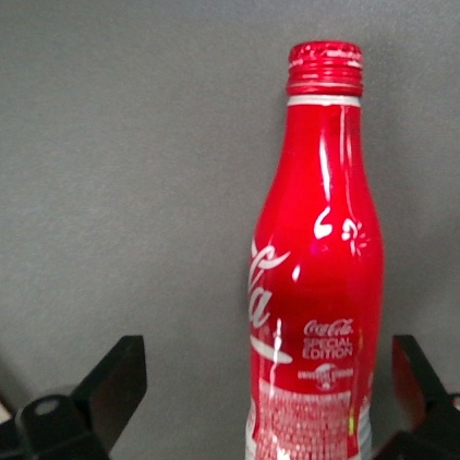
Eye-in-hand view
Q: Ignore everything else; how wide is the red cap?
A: 1.8 centimetres.
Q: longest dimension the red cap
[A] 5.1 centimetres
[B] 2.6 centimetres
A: B
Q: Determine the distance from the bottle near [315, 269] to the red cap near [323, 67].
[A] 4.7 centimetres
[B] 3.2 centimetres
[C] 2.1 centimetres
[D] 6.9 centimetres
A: D
